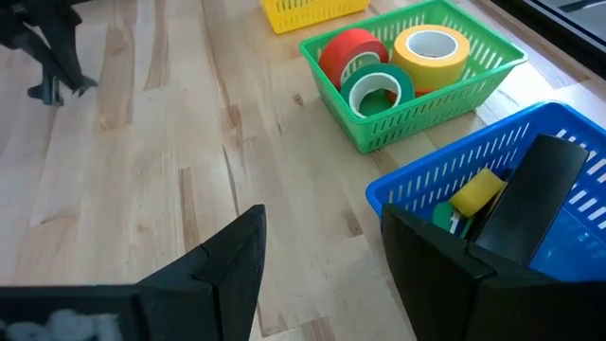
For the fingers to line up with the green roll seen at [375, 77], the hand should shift 2.0 inches to the right.
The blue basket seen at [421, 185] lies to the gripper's right.
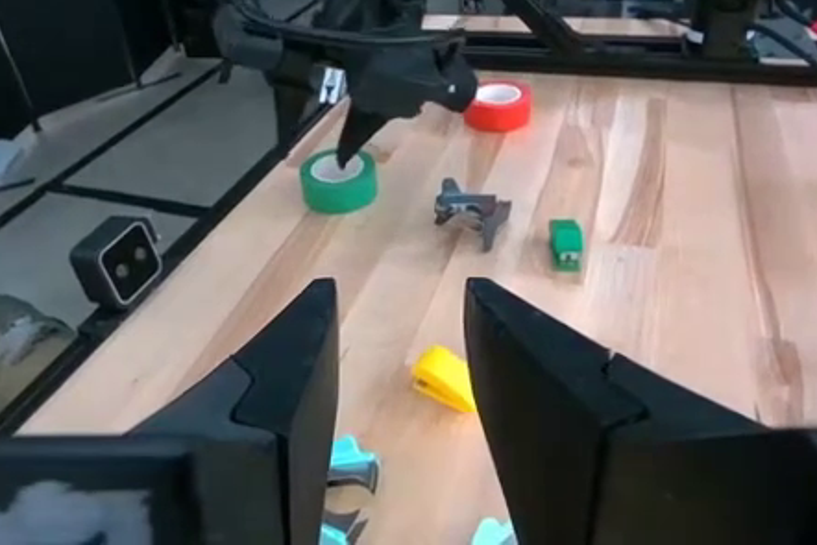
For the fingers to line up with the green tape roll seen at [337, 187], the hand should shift 1.0 inches to the left.
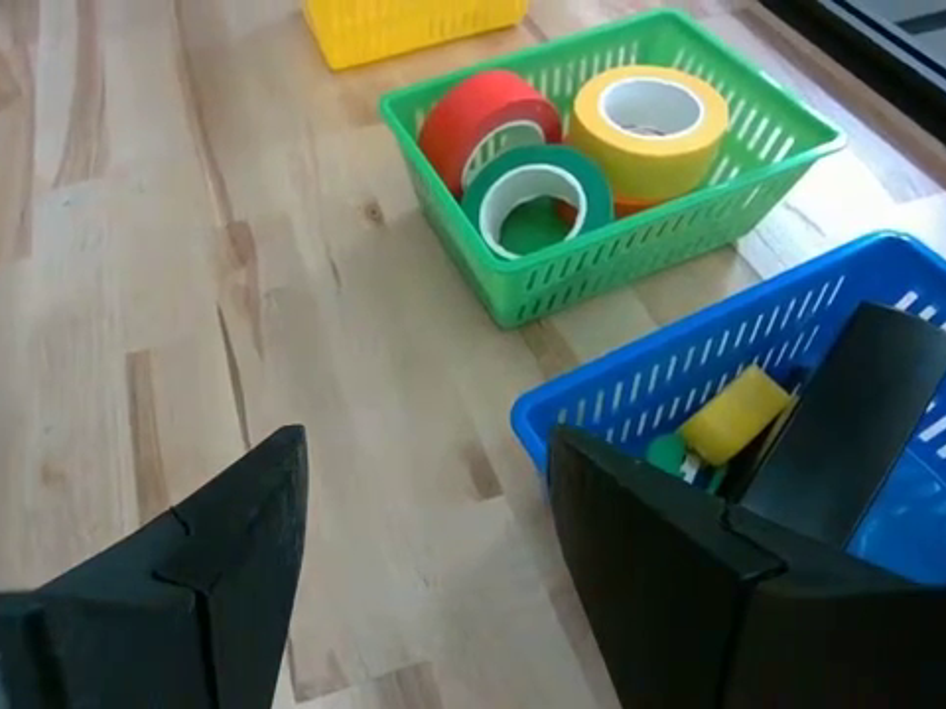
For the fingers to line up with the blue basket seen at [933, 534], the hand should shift 6.7 inches to the right.
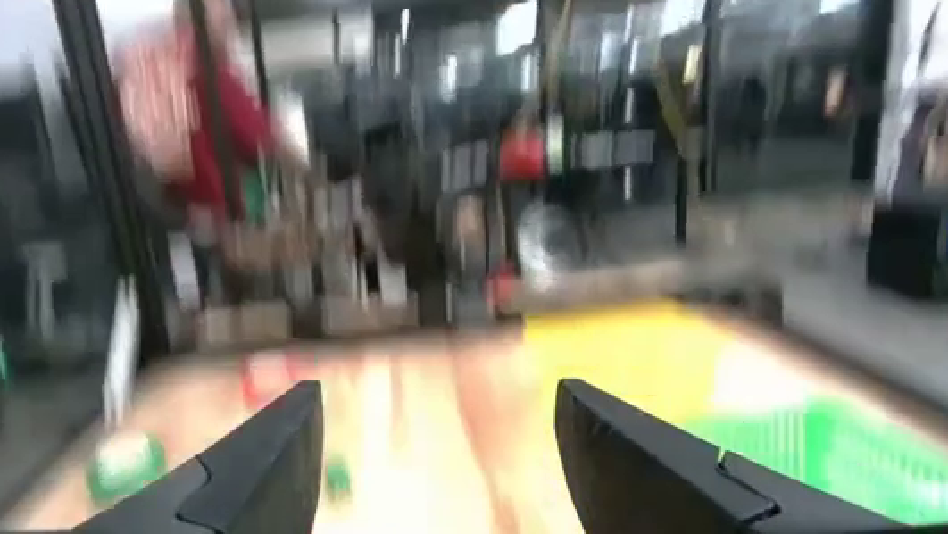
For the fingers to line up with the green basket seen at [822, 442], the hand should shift 10.7 inches to the right.
